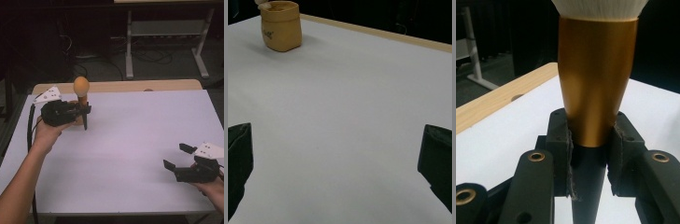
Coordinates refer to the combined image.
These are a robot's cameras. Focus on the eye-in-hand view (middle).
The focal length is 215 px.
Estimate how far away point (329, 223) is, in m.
0.167
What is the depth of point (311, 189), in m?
0.191
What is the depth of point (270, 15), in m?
0.384
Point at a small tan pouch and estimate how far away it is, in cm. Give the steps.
Pixel: (281, 26)
Opposite edges: (261, 27), (300, 25)
Span in the image = √((300 - 261)² + (27 - 25)²) = 39 px
True span ≈ 7.7 cm
Distance from the camera = focal length · true span / span in the image = 215 · 7.7 / 39 = 42.4 cm
